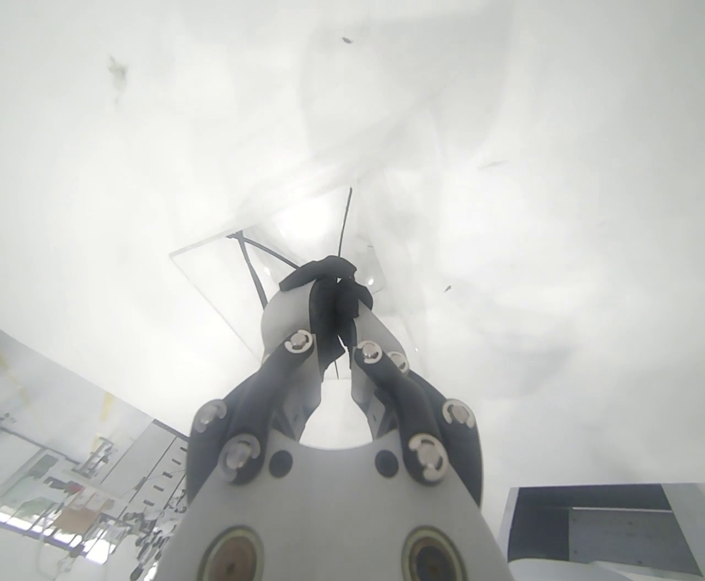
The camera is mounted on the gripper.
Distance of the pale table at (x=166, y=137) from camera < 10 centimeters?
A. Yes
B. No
B
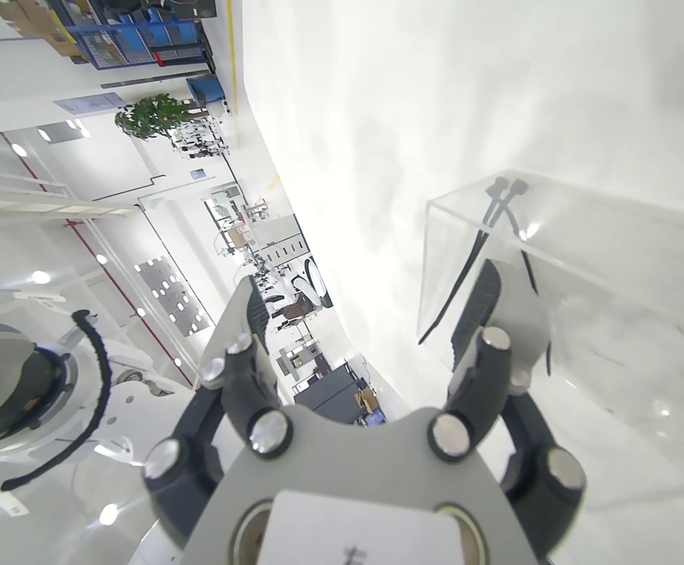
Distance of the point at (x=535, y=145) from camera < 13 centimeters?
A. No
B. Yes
B
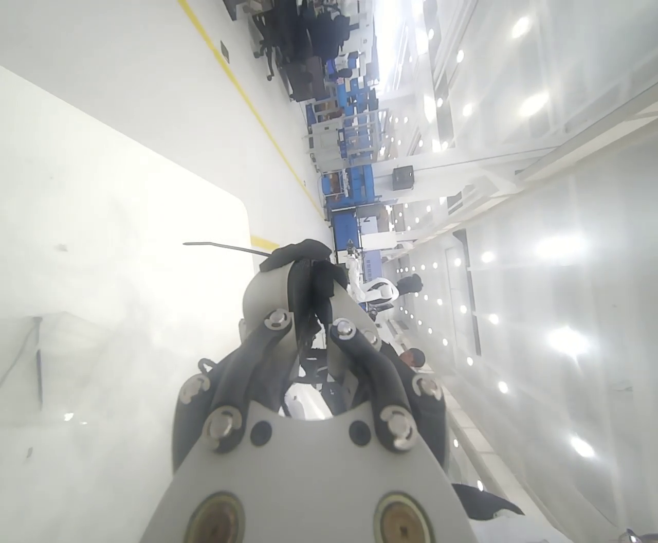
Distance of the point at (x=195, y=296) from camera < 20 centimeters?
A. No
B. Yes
A
